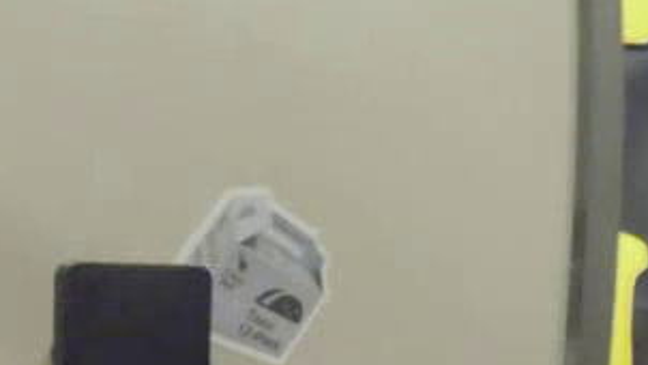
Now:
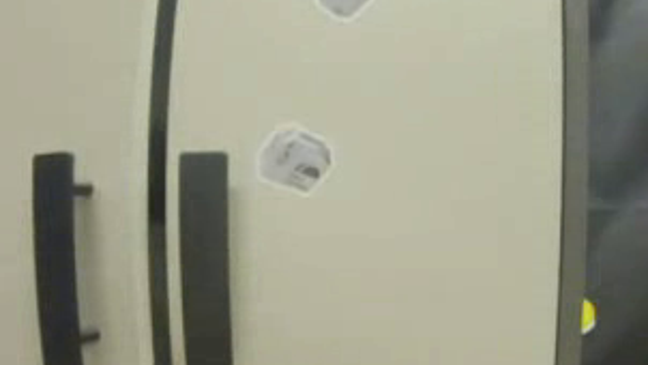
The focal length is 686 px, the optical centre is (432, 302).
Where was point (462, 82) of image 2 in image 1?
[465, 181]
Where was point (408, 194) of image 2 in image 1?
[377, 351]
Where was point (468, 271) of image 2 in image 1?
out of view
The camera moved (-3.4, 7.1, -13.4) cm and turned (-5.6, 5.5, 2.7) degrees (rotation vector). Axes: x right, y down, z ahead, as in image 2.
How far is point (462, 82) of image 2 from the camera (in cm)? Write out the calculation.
In image 1: (465, 181)
Lens distortion: too large to triangulate
Estimated depth ~ 39.9 cm
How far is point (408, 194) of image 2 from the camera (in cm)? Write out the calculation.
In image 1: (377, 351)
Lens distortion: too large to triangulate
Estimated depth ~ 40.7 cm
